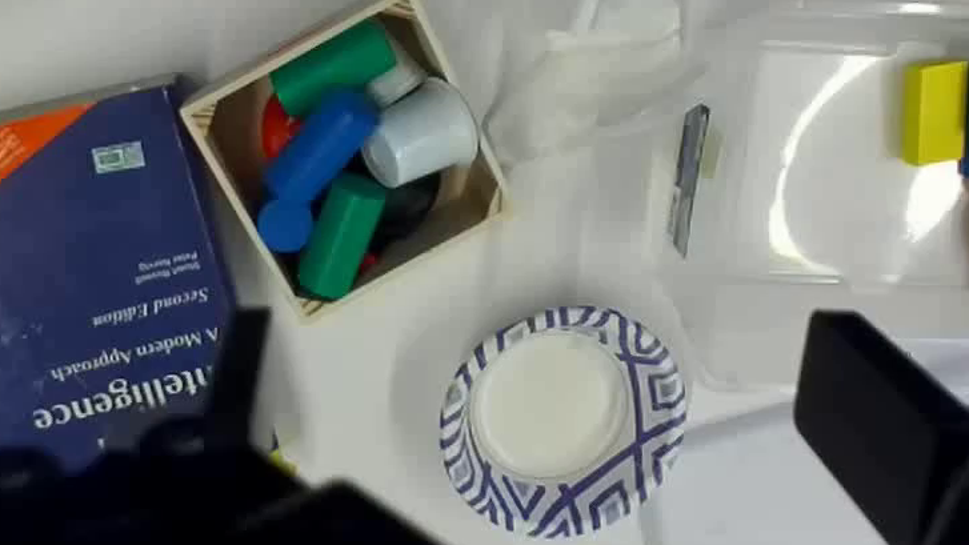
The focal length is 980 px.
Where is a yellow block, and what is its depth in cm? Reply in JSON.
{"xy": [932, 109], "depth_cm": 57.4}
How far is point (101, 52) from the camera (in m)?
0.536
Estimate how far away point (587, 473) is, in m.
0.612
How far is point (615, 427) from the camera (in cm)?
60.8
